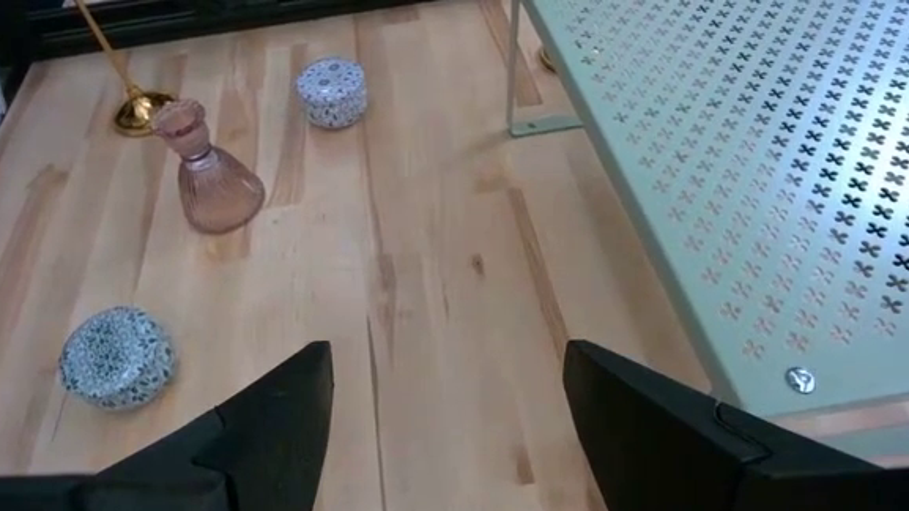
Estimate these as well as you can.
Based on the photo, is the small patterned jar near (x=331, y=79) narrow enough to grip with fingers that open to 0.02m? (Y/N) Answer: N
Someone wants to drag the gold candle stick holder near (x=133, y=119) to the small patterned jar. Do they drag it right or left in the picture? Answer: right
